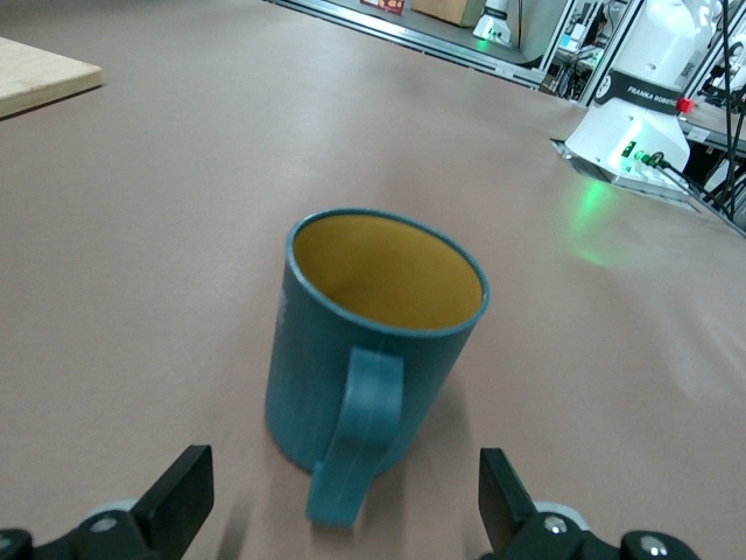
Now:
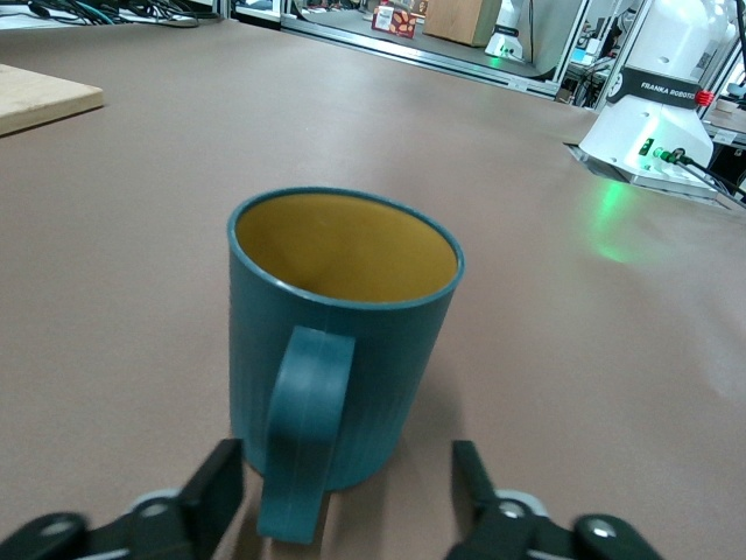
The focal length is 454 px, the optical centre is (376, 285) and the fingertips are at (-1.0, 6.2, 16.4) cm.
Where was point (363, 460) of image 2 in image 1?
[389, 454]
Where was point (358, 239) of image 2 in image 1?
[386, 255]
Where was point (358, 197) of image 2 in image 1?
[389, 219]
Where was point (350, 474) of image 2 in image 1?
[379, 467]
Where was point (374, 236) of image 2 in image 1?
[402, 253]
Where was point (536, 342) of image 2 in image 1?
[527, 342]
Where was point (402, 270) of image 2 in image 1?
[426, 285]
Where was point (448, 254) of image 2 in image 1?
[472, 279]
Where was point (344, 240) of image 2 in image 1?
[374, 256]
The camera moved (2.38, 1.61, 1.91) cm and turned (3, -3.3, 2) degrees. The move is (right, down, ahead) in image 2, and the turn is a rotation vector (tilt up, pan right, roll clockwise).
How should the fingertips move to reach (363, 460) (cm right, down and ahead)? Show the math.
Same point in image 1: (389, 454)
Lens distortion: small
Corrected for the turn = (389, 454) rotated by (-3, 3.3, -2) degrees = (422, 481)
Shift in x = 422 - 363 = 59 px
Pixels from centre = 422 - 376 = 46 px
Depth = (focal length * move right - pixels from centre * move ahead) / shift = (454 * 2.38 - 46 * 1.91) / 59 = (1080.52 - 87.86) / 59 = 992.66 / 59 = 16.8 cm
Right of the camera = (x - centre x) * depth / focal length = (363 - 376) * 16.8 / 454 = -0.5 cm
Down from the camera = (y - centre y) * depth / focal length = (460 - 285) * 16.8 / 454 = 6.5 cm
From the fingertips = (right, down, depth) - fingertips = (-0.5, 6.5, 16.8) - (-1.0, 6.2, 16.4) = (0.5, 0.3, 0.4) cm
Would the fingertips close on that exact spot? yes
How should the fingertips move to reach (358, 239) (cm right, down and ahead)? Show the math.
Same point in image 1: (386, 255)
Lens distortion: small
Corrected for the turn = (386, 255) rotated by (-3, 3.3, -2) degrees = (412, 278)
Shift in x = 412 - 358 = 54 px
Pixels from centre = 412 - 376 = 36 px
Depth = (focal length * move right - pixels from centre * move ahead) / shift = (454 * 2.38 - 36 * 1.91) / 54 = (1080.52 - 68.76) / 54 = 1011.76 / 54 = 18.7 cm
Right of the camera = (x - centre x) * depth / focal length = (358 - 376) * 18.7 / 454 = -0.7 cm
Down from the camera = (y - centre y) * depth / focal length = (239 - 285) * 18.7 / 454 = -1.9 cm
From the fingertips = (right, down, depth) - fingertips = (-0.7, -1.9, 18.7) - (-1.0, 6.2, 16.4) = (0.3, -8.1, 2.3) cm
Would the fingertips close on that exact spot? no
